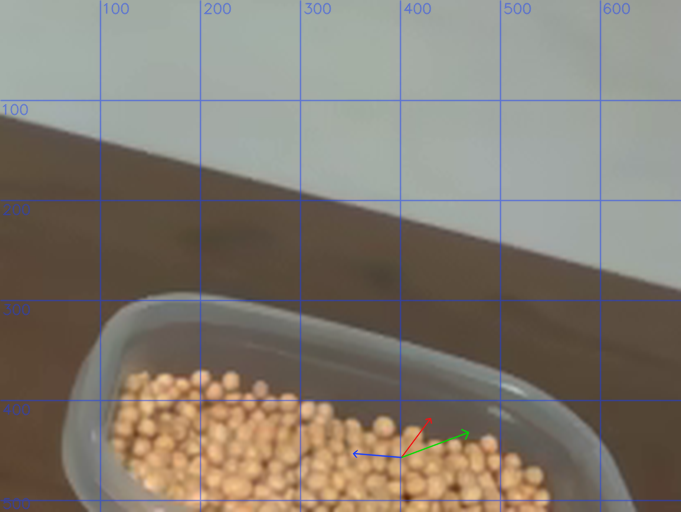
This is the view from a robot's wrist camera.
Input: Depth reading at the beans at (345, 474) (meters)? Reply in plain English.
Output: The camera is separated from the beans at (345, 474) by 0.316 metres.
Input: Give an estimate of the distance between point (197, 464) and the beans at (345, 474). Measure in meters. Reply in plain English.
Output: A straight line from point (197, 464) to the beans at (345, 474) would be 0.045 metres long.
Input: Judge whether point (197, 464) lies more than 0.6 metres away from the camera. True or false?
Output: false
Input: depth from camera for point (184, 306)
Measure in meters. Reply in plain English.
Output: The depth of point (184, 306) is 0.338 metres.
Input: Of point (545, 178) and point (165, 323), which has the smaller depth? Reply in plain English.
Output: Of point (545, 178) and point (165, 323), nearest the camera position is point (165, 323).
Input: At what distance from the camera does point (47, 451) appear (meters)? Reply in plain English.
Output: The distance between the lens and point (47, 451) is 0.364 metres.
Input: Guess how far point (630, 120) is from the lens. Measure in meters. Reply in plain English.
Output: The camera sees point (630, 120) at a depth of 0.637 metres.
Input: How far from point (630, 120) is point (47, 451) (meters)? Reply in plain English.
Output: The Euclidean distance from point (47, 451) to point (630, 120) measures 0.404 metres.
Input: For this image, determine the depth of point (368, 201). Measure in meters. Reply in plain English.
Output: The camera sees point (368, 201) at a depth of 0.647 metres.
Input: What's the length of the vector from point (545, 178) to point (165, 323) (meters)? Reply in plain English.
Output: The estimated distance from point (165, 323) to point (545, 178) is 0.368 metres.
